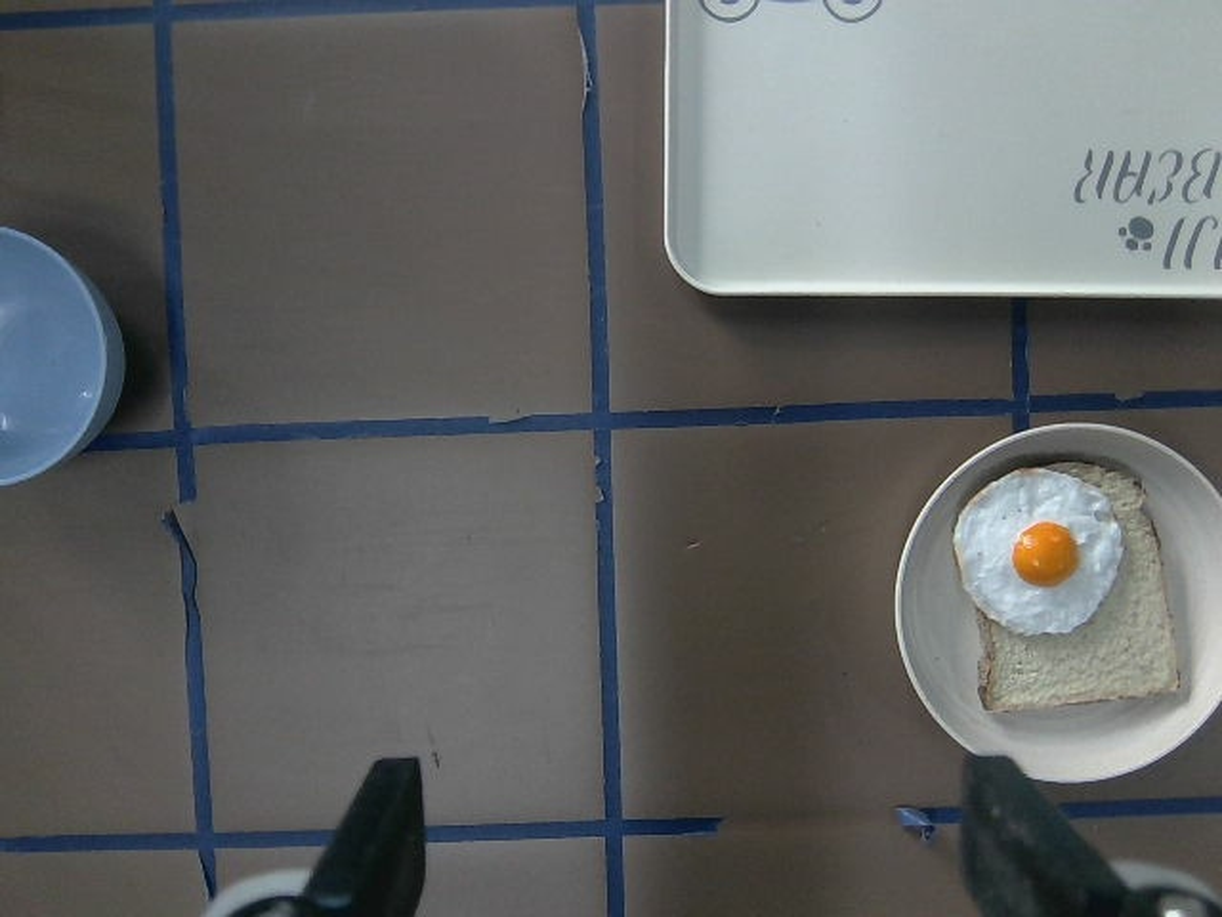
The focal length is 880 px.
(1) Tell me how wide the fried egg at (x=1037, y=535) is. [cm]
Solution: Around 9.2cm, I'd say.
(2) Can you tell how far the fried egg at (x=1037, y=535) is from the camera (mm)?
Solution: 478mm, roughly.
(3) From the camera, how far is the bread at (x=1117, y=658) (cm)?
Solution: About 49.5cm.
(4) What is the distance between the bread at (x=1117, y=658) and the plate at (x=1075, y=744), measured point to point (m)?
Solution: They're about 0.055m apart.
